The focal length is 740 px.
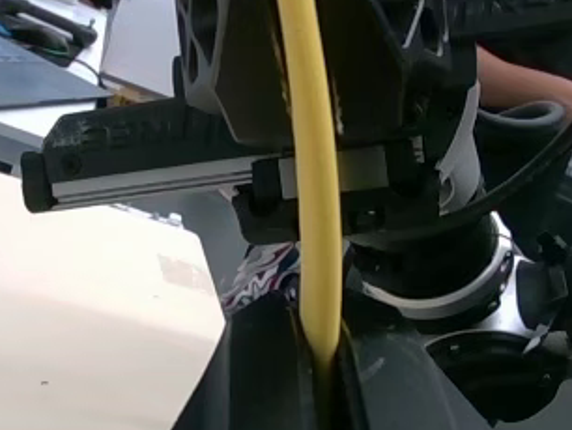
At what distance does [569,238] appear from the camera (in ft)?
1.211

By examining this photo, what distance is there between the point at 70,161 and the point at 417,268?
0.579 feet

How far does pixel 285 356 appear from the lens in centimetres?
7.3

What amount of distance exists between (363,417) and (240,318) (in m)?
0.019

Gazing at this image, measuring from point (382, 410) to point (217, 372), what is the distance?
0.017m

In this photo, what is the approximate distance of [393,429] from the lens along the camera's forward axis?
2.57 inches

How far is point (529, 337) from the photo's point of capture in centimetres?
31.8

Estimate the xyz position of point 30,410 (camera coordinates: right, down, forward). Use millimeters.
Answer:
(-121, 92, 337)

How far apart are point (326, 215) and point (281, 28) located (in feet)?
0.064

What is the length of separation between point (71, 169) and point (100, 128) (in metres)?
0.010

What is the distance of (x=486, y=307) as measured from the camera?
0.312m

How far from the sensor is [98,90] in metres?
1.069

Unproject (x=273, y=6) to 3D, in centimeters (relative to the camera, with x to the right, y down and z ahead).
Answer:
(-0.1, -2.1, 7.5)

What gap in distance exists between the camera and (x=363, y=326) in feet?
0.256

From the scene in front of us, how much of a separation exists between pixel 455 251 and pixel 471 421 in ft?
0.747

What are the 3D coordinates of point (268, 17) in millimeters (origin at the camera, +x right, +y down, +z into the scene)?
(-2, -20, 76)

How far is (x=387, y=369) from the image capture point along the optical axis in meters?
0.071

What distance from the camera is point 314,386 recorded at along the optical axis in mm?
77
